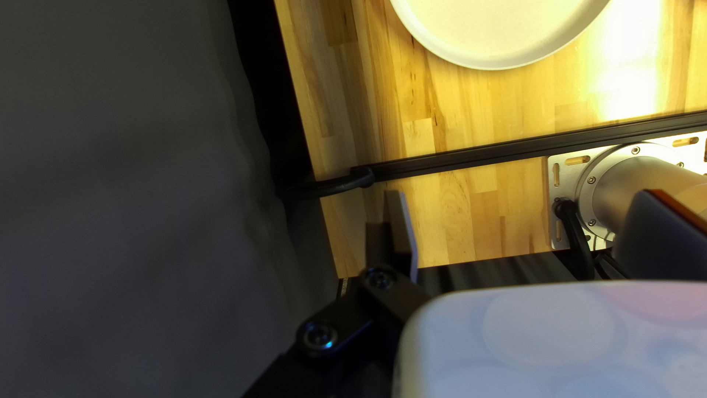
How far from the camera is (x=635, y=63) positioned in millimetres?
430

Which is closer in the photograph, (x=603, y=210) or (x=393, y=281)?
(x=393, y=281)

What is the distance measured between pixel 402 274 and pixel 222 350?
37.7 centimetres

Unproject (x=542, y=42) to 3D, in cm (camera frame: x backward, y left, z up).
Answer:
(-42.4, -20.5, 17.8)

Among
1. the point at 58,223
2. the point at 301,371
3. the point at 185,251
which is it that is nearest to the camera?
the point at 301,371

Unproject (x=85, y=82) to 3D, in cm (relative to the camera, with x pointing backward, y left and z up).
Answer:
(-29.8, 20.2, 9.5)

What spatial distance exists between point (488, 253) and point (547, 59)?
0.798 feet

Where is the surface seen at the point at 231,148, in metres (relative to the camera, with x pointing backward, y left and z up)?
(-0.503, 0.155, 0.075)

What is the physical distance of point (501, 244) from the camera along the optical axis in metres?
0.515

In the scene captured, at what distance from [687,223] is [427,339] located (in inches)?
4.05

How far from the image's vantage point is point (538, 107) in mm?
453

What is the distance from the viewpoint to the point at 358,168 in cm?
48.9

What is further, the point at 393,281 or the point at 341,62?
the point at 341,62

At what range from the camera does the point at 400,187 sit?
1.633 feet

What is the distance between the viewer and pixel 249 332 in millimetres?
480

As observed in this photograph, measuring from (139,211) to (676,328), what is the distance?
1.171 ft

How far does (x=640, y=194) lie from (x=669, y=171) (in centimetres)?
31.7

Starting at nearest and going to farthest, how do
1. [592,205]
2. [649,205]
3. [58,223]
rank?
1. [649,205]
2. [58,223]
3. [592,205]

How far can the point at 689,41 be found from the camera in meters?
0.418

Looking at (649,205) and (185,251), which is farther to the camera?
(185,251)

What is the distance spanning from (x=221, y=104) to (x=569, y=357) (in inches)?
19.74

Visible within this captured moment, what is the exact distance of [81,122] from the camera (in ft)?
0.949

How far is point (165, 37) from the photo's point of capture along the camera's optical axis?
1.328ft
